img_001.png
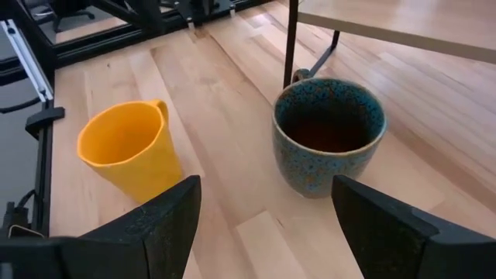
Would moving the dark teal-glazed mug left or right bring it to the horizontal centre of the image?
left
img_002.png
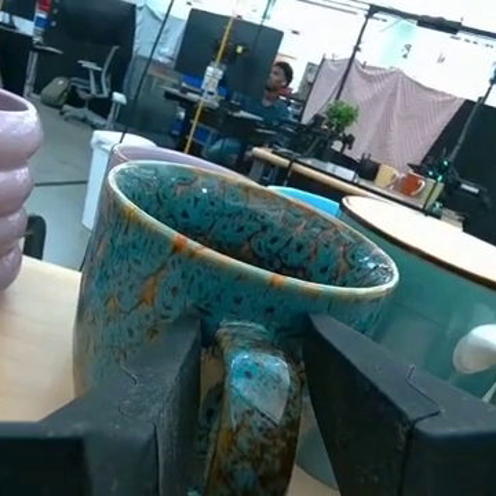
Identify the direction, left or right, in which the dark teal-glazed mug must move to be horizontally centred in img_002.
right
